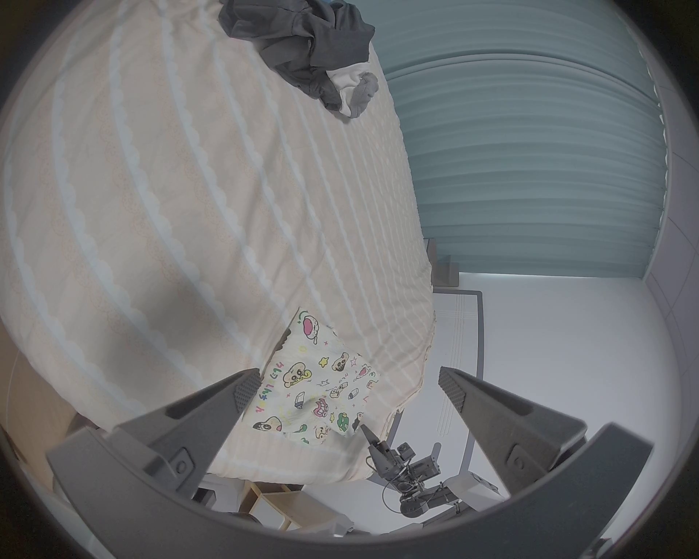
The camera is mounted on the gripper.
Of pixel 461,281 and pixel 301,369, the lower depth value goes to pixel 301,369.
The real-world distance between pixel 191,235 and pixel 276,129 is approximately 8.8 inches.
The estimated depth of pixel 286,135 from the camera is 10.7 inches.
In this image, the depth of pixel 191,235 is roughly 6.7 inches.
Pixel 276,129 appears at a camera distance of 9.9 inches.
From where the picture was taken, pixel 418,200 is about 57.1 inches away.
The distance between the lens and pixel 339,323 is 16.7 inches.
